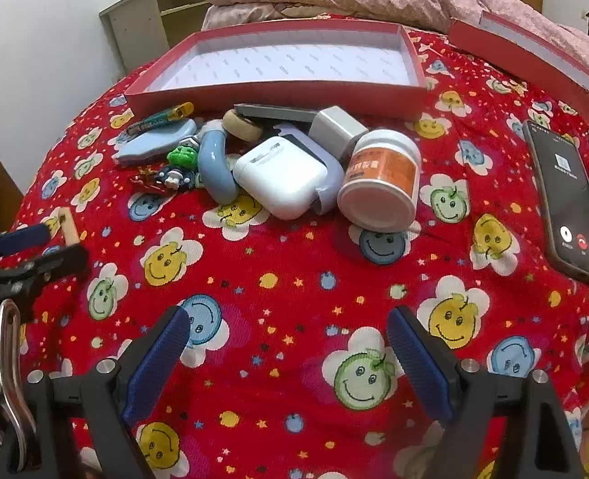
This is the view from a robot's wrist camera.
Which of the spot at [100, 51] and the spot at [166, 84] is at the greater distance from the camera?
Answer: The spot at [100, 51], I'd say.
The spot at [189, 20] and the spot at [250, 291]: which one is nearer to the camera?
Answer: Closer: the spot at [250, 291]
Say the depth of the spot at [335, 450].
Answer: Roughly 9.5 centimetres.
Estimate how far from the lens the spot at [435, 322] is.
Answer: Its depth is about 12.1 centimetres.
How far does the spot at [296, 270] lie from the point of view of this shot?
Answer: Close to 14.4 centimetres.
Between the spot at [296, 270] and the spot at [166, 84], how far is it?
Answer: The distance is about 28.8 centimetres.
